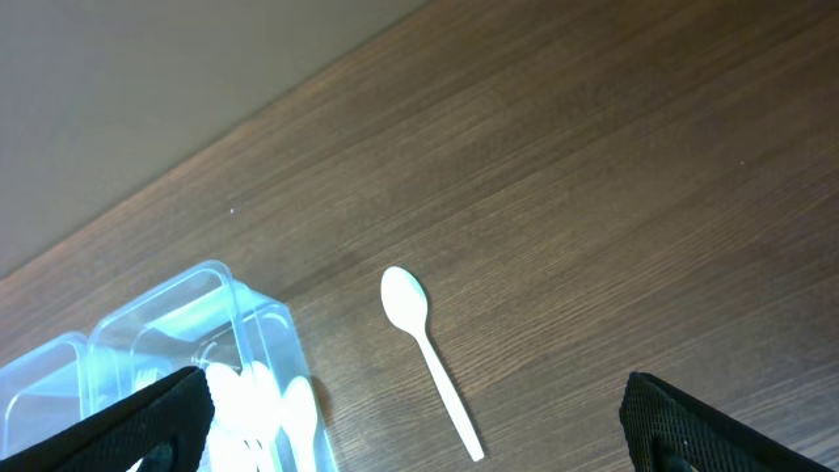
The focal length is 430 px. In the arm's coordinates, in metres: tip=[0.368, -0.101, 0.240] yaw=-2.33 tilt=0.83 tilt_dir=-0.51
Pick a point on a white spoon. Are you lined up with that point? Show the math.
White spoon: pixel (403, 295)
Where the gripper would land, going straight down: (501, 397)
Gap right in the image ≈ -0.079 m
Gap up in the image ≈ 0.083 m
Image right, in the arm's axes = (cos(yaw), sin(yaw)) = (cos(-2.33), sin(-2.33)) = (-0.688, -0.725)
Image up, in the arm's axes = (-sin(yaw), cos(yaw)) = (0.725, -0.688)
Move = gap right · image right + gap up · image up = -0.079 · (-0.688, -0.725) + 0.083 · (0.725, -0.688) = (0.115, 0.000) m
Goal = tip + move = (0.368, -0.101) + (0.115, 0.000) = (0.483, -0.101) m
Length of the move = √(0.115² + 0.000²) = 0.115 m
Lined up (within 0.02 m)? 0.115 ≥ 0.02, so no
